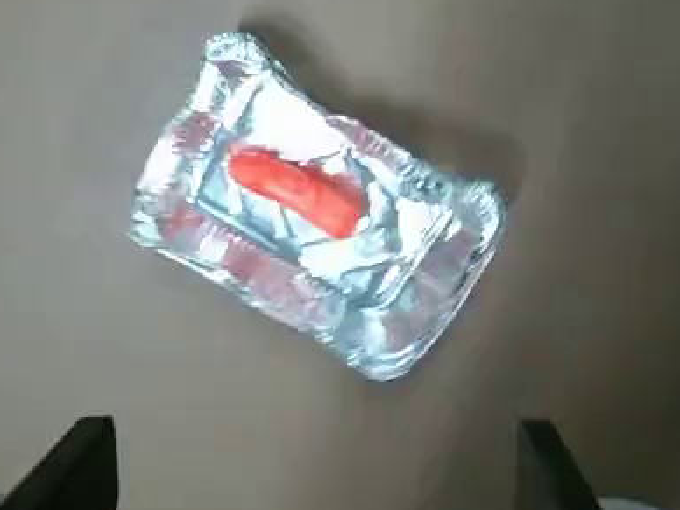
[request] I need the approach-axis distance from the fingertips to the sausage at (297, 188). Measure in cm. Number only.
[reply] 30.2
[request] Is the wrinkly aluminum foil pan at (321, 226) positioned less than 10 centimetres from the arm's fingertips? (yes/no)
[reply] no
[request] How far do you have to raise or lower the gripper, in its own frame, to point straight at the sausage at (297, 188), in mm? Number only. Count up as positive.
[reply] 27
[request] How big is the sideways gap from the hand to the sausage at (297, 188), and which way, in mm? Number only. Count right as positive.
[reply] -37
